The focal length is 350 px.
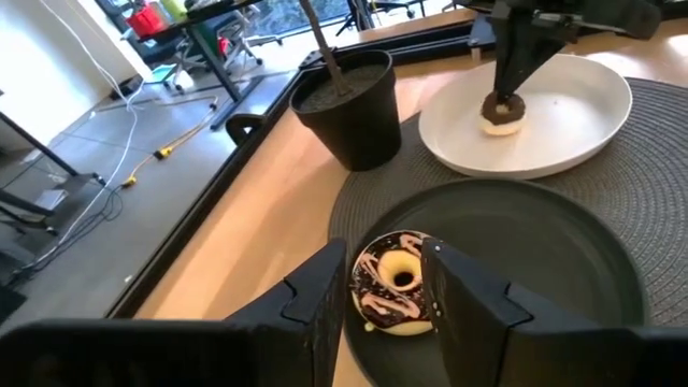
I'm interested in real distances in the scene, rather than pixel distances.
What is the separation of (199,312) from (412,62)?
0.470 m

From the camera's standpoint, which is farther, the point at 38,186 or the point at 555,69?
the point at 38,186

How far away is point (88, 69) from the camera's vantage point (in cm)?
433.7

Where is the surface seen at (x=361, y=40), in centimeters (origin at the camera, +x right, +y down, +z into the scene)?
(3.0, -31.9, 70.5)

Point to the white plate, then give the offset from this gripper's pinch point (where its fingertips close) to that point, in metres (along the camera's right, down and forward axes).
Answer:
(581, 102), offset (0.230, -0.116, 0.245)

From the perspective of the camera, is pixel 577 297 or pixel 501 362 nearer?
pixel 501 362

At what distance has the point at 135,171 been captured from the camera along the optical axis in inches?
114.51

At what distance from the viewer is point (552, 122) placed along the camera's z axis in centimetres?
35.2

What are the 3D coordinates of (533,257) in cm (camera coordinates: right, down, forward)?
(14.0, 4.5, 26.0)

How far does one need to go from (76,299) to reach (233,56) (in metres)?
2.755

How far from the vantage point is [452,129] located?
0.398m

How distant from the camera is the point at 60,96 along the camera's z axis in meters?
4.147

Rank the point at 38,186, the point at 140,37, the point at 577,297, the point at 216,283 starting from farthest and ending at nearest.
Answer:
the point at 38,186 > the point at 140,37 > the point at 216,283 > the point at 577,297

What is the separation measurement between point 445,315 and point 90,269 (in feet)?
8.618

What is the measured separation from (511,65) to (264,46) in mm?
4001

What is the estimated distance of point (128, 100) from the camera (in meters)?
4.564

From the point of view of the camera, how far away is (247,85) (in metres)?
3.287

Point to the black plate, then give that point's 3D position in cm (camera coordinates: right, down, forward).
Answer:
(538, 258), at (14.3, 4.6, 25.8)

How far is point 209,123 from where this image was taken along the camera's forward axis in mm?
3043
